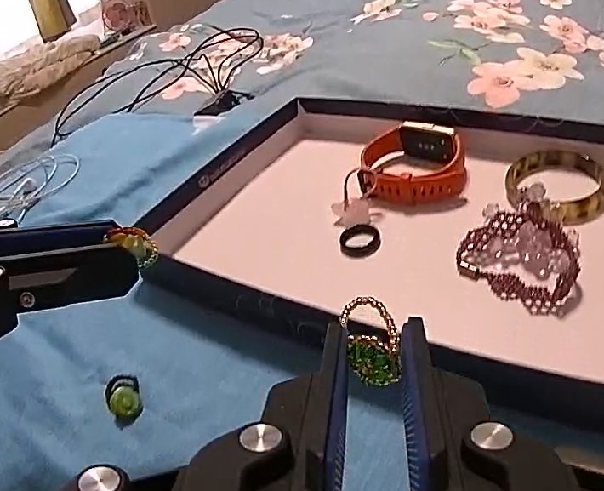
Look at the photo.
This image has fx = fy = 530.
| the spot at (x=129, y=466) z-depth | 20.9 cm |
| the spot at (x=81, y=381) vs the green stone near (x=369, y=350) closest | the green stone near (x=369, y=350) |
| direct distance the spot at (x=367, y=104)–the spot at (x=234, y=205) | 12.1 cm |
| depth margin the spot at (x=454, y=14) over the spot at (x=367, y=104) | 31.8 cm |
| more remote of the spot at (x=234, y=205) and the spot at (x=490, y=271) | the spot at (x=234, y=205) |
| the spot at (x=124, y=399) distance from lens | 23.0 cm |
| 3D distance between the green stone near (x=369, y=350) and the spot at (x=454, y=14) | 69.0 cm |
